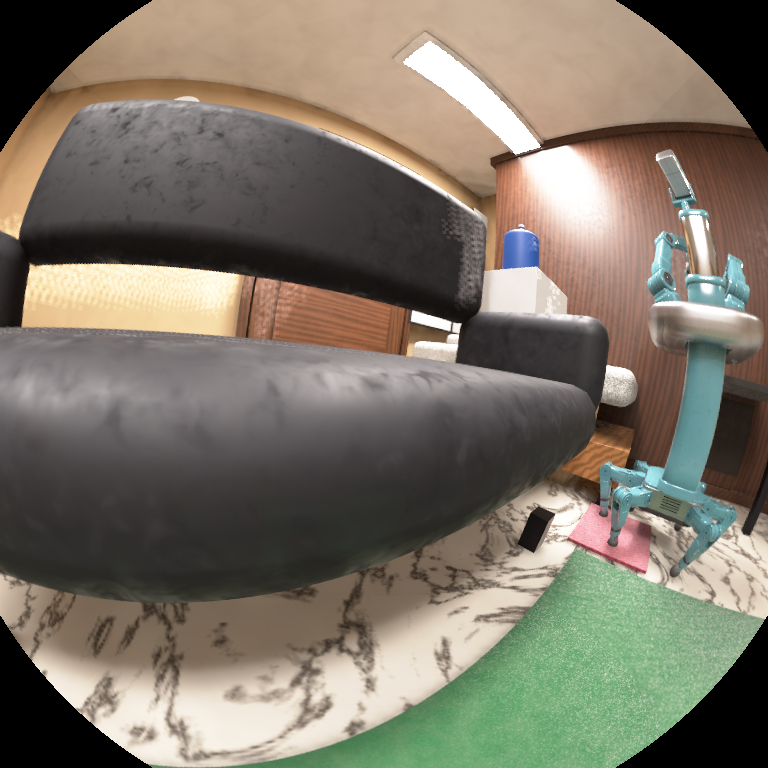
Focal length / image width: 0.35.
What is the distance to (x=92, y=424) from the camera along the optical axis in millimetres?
78

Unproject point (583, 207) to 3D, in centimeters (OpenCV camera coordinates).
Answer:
(180.2, -159.4, 159.3)

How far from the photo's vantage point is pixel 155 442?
0.097 meters

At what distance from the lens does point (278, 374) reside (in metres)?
0.161

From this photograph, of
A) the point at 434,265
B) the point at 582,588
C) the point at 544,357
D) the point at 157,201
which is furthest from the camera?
the point at 434,265

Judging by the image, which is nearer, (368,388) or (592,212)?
(368,388)

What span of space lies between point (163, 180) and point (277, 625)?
3.237 feet

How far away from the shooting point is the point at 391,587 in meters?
0.527

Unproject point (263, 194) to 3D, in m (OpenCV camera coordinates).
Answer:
(-0.287, -0.451, 0.487)

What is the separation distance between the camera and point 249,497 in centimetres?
12.1

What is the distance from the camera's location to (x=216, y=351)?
16.1 centimetres

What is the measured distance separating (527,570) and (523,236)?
4.632ft

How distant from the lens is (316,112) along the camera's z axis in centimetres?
176.6

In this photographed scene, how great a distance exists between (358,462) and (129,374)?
149mm

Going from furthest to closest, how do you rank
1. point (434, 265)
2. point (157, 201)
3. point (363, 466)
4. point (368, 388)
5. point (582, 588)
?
point (434, 265) > point (582, 588) > point (157, 201) > point (368, 388) > point (363, 466)

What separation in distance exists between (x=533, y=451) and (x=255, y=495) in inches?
12.68

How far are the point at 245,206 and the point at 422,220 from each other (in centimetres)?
54.0

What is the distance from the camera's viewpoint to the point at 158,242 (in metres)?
0.390

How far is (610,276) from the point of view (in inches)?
59.51

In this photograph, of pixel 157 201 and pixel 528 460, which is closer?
pixel 528 460

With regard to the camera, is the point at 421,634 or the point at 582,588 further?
the point at 582,588

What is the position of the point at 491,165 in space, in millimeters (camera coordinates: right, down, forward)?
(1307, -2656, 2343)

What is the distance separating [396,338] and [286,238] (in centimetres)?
223.9
